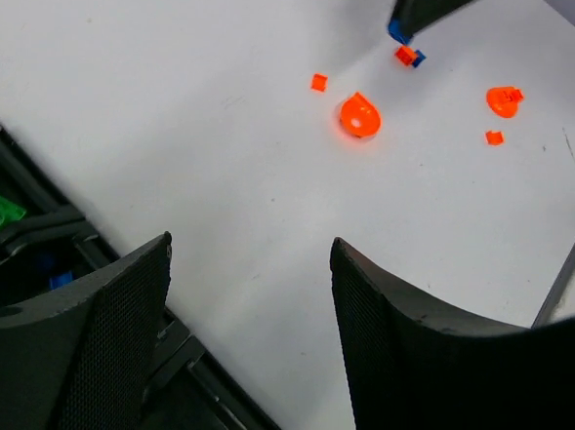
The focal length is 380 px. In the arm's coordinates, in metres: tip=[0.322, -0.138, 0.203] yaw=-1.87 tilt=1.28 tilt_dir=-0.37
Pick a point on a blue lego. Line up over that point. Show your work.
Blue lego: at (394, 30)
Spot straight below the gripper: (208, 304)
Error right in the image ≈ 0.126 m
Error up in the image ≈ 0.203 m
Image right, in the arm's axes = (cos(yaw), sin(yaw)) = (cos(-1.87), sin(-1.87)) = (-0.295, -0.956)
Image up, in the arm's axes = (-sin(yaw), cos(yaw)) = (0.956, -0.295)
Move = error right · image right + error up · image up = 0.126 · (-0.295, -0.956) + 0.203 · (0.956, -0.295) = (0.157, -0.180) m
Target = tip + move = (0.322, -0.138) + (0.157, -0.180) = (0.479, -0.318) m
Distance to move = √(0.157² + (-0.180)²) = 0.239 m
Already lined up (within 0.02 m)? 0.239 ≥ 0.02, so no
